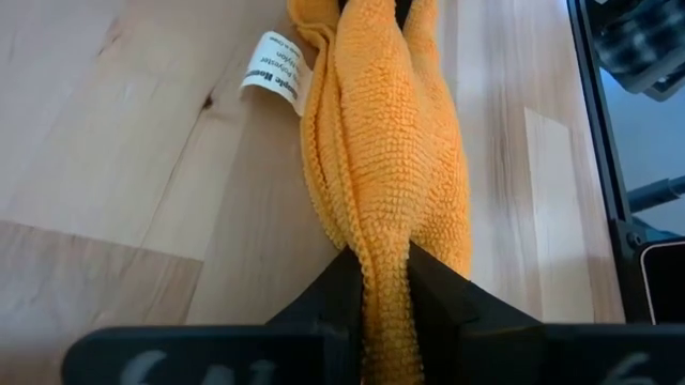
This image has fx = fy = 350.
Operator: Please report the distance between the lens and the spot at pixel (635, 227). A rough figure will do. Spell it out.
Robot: Sixteen centimetres
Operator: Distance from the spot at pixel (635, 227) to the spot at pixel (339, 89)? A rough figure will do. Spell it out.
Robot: Sixteen centimetres
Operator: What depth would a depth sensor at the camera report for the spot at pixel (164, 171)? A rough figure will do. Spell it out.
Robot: Nine centimetres
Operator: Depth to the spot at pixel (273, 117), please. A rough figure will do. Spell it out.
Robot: Ten centimetres
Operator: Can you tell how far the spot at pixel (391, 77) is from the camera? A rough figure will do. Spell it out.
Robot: Eleven centimetres
